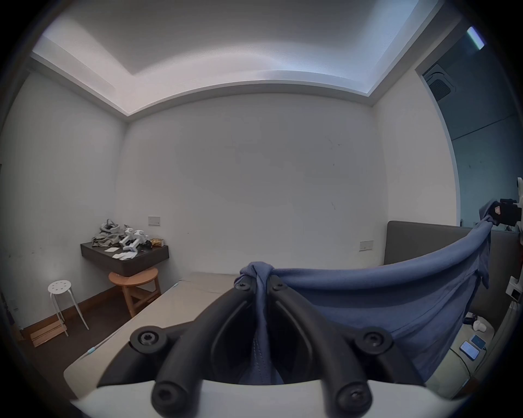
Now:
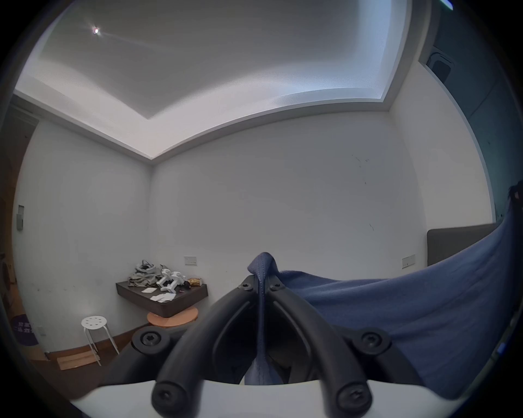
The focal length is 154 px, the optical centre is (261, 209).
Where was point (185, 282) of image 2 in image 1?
[147, 242]
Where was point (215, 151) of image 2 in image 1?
[193, 113]
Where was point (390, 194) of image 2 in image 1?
[357, 180]
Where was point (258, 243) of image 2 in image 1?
[222, 206]
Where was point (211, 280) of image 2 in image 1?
[172, 242]
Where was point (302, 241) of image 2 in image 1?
[265, 209]
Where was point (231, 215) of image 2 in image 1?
[199, 176]
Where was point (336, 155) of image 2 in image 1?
[311, 134]
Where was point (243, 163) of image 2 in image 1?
[219, 127]
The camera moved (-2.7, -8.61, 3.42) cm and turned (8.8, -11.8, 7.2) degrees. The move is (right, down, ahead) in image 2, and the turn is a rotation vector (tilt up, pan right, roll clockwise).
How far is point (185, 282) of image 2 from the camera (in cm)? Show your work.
Match in image 1: (147, 242)
Lens distortion: too large to triangulate
Depth by eye ≈ 122.8 cm
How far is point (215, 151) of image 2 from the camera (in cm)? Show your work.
Match in image 1: (193, 113)
Lens distortion: too large to triangulate
Depth by eye ≈ 160.7 cm
